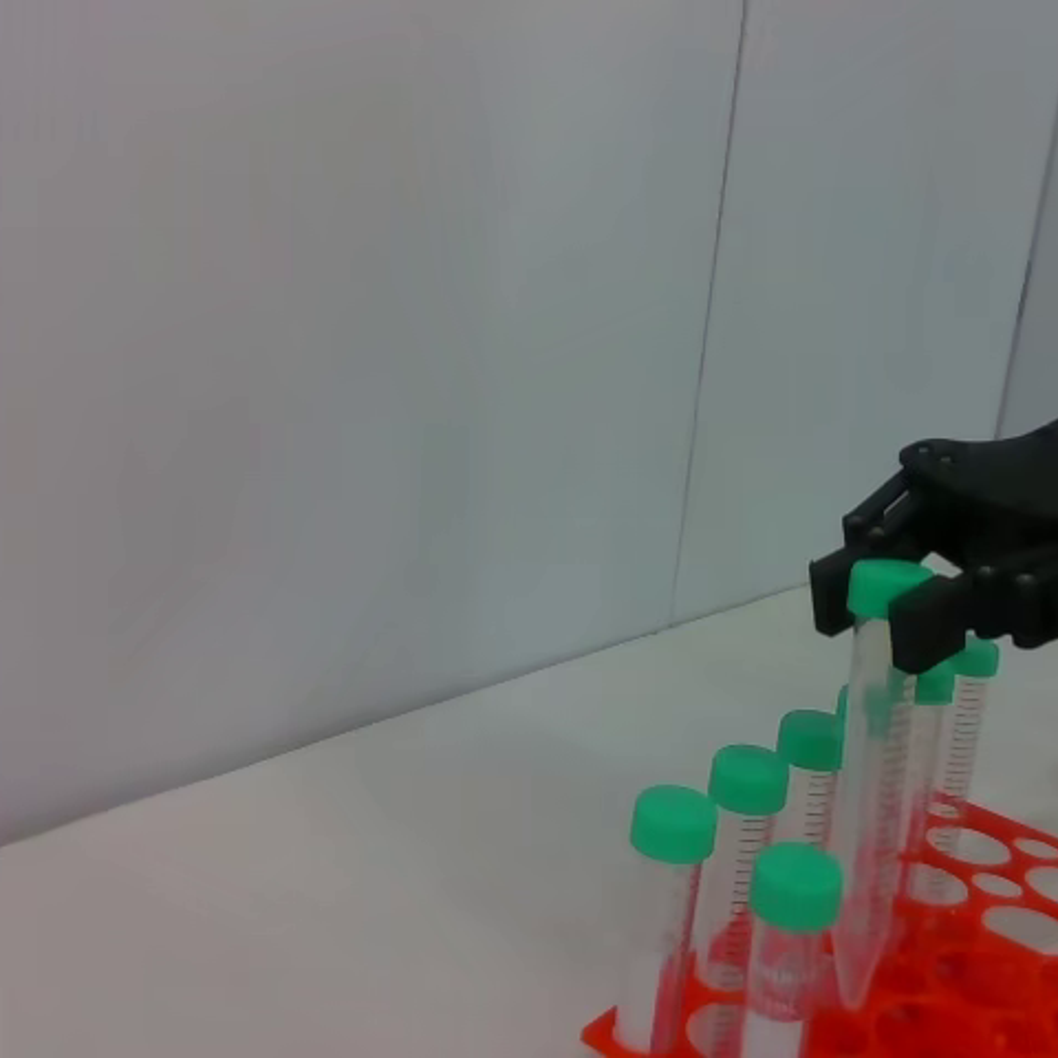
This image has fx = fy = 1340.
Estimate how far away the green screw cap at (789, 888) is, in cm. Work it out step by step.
Actual size ≈ 2.0 cm
Endpoints: (752, 888), (840, 888)
Size in pixels = 840 - 752 = 88 px
Distance = focal length * actual size / size in pixels = 1340 * 2.0 / 88 = 30.5 cm
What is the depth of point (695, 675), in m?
0.723
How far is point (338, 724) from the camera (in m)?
0.614
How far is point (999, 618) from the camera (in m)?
0.346
